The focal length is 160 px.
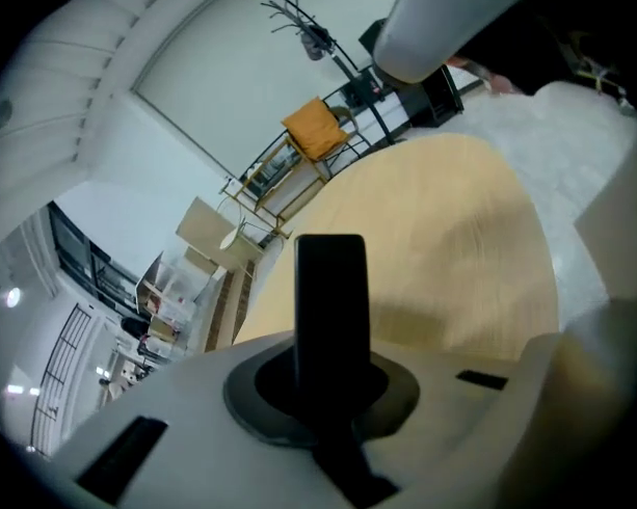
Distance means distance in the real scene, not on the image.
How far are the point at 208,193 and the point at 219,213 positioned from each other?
25.2 centimetres

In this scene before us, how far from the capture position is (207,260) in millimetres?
1868

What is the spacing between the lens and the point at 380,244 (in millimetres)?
236

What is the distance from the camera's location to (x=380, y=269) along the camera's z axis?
213 mm

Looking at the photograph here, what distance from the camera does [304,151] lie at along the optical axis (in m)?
1.20

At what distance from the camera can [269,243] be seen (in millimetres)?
1906

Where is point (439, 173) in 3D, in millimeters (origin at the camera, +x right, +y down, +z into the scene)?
(218, -145, 226)

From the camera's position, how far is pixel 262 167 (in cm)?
112.3

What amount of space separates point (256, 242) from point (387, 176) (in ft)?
6.01

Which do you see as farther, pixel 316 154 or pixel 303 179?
pixel 303 179

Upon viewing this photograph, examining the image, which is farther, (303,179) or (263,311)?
(303,179)

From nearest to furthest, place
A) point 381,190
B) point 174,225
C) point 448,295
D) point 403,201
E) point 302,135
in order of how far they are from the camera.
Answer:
1. point 448,295
2. point 403,201
3. point 381,190
4. point 302,135
5. point 174,225

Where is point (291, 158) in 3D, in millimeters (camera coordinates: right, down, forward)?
(-281, -1011, 1487)

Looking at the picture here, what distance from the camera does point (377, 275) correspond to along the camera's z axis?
0.692 feet

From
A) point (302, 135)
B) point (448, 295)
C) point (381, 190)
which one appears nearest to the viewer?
point (448, 295)

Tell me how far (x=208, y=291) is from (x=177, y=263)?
0.62m

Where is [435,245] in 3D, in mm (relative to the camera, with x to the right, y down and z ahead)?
(150, -11, 175)

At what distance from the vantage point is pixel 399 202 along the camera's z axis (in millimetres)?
256

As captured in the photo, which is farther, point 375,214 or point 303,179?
point 303,179

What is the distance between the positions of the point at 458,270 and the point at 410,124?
76.96 inches

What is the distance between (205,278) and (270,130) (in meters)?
2.06

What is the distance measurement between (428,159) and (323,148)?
1.11 meters

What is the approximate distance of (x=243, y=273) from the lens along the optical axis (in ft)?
5.48
